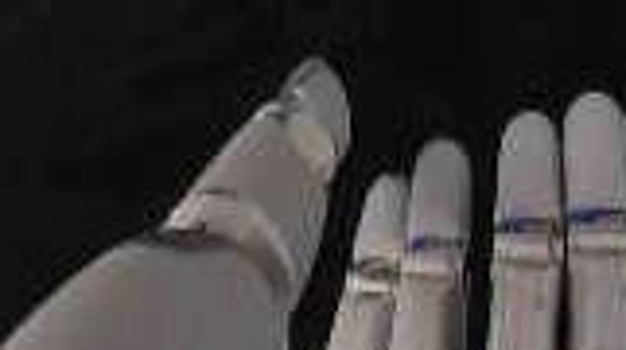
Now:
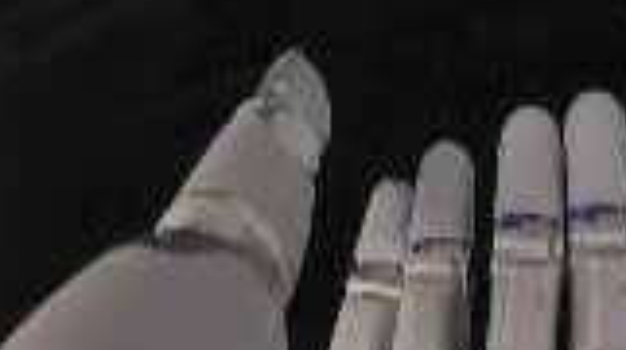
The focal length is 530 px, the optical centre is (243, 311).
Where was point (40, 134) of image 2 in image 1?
[25, 100]
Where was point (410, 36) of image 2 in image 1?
out of view
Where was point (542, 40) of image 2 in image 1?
out of view
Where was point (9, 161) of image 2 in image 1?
out of view
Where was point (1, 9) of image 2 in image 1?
out of view
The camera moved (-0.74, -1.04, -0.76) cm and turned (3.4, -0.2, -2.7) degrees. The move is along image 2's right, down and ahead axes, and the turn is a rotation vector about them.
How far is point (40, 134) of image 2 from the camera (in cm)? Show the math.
Match in image 1: (25, 100)
Lens distortion: too large to triangulate
Estimated depth ≈ 97.1 cm
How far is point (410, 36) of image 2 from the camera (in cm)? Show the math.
Match in image 1: out of view, so can't triangulate
Estimated depth ≈ 69.3 cm
